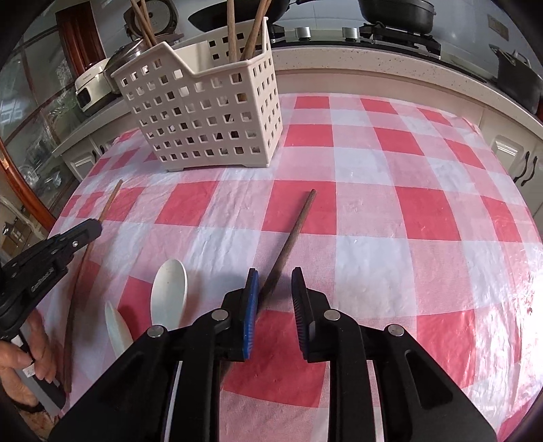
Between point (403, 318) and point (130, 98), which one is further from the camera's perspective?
point (130, 98)

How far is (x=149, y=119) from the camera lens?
173 mm

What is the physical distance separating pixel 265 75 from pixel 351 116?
0.512ft

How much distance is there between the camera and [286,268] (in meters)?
0.138

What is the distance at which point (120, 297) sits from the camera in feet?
0.463

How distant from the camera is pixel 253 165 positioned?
206mm

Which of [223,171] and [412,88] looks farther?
[412,88]

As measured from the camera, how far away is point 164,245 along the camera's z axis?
0.548 feet

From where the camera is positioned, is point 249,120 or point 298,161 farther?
point 298,161

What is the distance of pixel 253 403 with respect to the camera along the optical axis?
87 mm

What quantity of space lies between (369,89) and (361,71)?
0.136 ft

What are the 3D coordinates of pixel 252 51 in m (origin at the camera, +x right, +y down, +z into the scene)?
(-0.019, -0.161, 0.146)

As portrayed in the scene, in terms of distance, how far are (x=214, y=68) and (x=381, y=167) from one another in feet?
0.577

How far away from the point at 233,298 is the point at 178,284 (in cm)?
4.8

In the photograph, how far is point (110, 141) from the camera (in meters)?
0.489

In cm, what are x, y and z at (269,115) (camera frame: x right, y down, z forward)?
(-0.3, -10.6, 18.6)

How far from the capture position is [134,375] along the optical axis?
45mm

